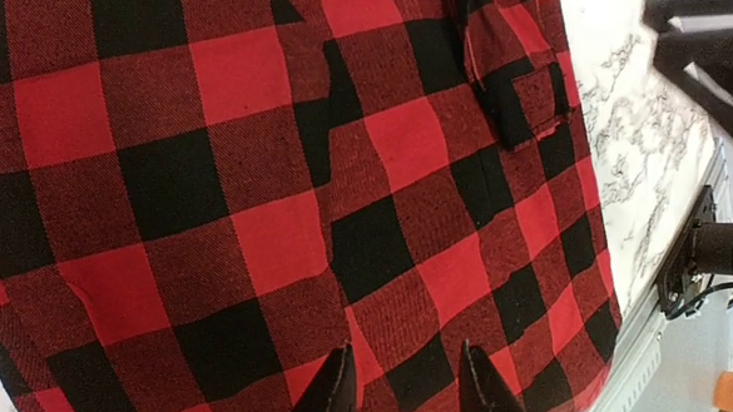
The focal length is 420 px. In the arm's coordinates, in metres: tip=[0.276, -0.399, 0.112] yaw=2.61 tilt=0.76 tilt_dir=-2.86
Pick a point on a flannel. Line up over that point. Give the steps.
Flannel: pixel (291, 130)
Where the gripper would land: (292, 290)
Error right in the picture ≈ 0.001 m
Error up in the picture ≈ 0.068 m
Picture right, in the arm's axes = (cos(yaw), sin(yaw)) = (cos(2.61), sin(2.61)) = (-0.862, 0.507)
Picture up, in the arm's axes = (-sin(yaw), cos(yaw)) = (-0.507, -0.862)
Move = error right × picture right + error up × picture up = 0.001 × (-0.862, 0.507) + 0.068 × (-0.507, -0.862) = (-0.035, -0.058) m
New position = tip + move = (0.276, -0.399) + (-0.035, -0.058) = (0.241, -0.457) m
Distance to move = √((-0.035)² + (-0.058)²) = 0.068 m
Lined up before the move (within 0.02 m)? 0.068 ≥ 0.02, so no
